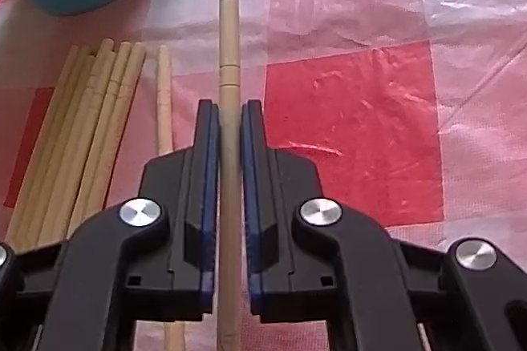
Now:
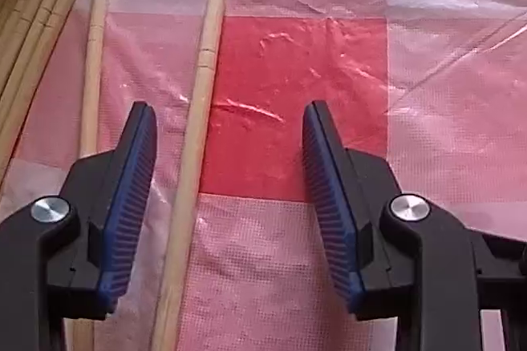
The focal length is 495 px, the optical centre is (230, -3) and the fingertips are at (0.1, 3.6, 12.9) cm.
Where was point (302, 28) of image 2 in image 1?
[351, 63]
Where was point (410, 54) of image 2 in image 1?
[456, 71]
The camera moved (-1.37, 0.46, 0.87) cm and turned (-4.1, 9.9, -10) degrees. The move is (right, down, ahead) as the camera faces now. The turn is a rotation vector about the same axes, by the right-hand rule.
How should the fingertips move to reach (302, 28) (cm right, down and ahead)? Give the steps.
Same point in image 1: (351, 63)
Lens distortion: small
Corrected for the turn = (351, 63) rotated by (4.1, -9.9, 10) degrees = (253, 38)
Shift in x = 253 − 302 = -49 px
Pixels from centre = 253 − 230 = 23 px
Depth = (focal length × move right − pixels from centre × move ahead) ÷ shift = (495 × (-1.37) − 23 × 0.87) ÷ (-49) = (-678.15 − 20.01) ÷ (-49) = -698.16 ÷ (-49) = 14.2 cm
Right of the camera = (x − centre x) × depth ÷ focal length = (302 − 230) × 14.2 ÷ 495 = 2.1 cm
Down from the camera = (y − centre y) × depth ÷ focal length = (28 − (-3)) × 14.2 ÷ 495 = 0.9 cm
From the fingertips = (right, down, depth) − fingertips = (2.1, 0.9, 14.2) − (0.1, 3.6, 12.9) = (2.0, -2.7, 1.3) cm
Between the fingers? no
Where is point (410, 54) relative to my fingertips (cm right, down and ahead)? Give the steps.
Same point in image 1: (456, 71)
Lens distortion: too large to triangulate
Depth ≈ 13.7 cm
Right of the camera ≈ 5.2 cm
Down from the camera ≈ 1.7 cm
From the fingertips = (right, down, depth) − fingertips = (5.2, 1.7, 13.7) − (0.1, 3.6, 12.9) = (5.1, -1.9, 0.8) cm
Between the fingers? no
